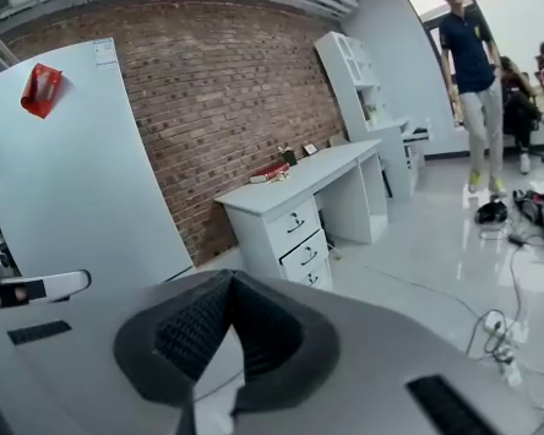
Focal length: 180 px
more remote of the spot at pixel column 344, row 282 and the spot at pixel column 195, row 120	The spot at pixel column 344, row 282.
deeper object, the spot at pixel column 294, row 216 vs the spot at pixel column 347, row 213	The spot at pixel column 347, row 213.
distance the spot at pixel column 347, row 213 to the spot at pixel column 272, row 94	1.17 m.
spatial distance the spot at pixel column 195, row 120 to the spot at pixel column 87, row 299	1.12 m.
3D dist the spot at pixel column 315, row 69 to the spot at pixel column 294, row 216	1.82 m.
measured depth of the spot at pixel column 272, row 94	1.37 m.
